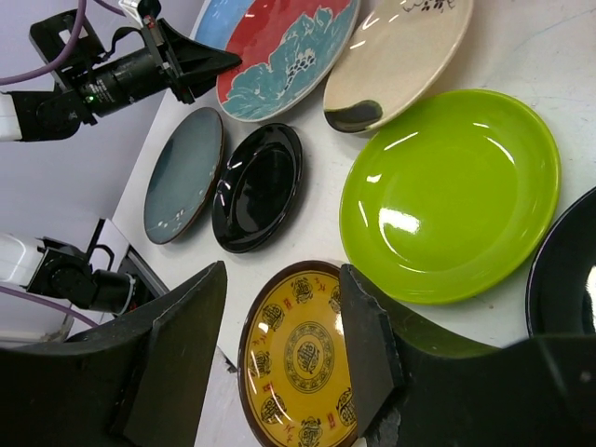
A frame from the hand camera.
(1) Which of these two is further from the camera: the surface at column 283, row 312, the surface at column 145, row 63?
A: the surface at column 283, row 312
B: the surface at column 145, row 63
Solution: B
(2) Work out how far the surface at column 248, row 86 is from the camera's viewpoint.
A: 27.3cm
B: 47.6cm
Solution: B
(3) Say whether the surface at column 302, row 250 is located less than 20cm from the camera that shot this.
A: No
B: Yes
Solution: A
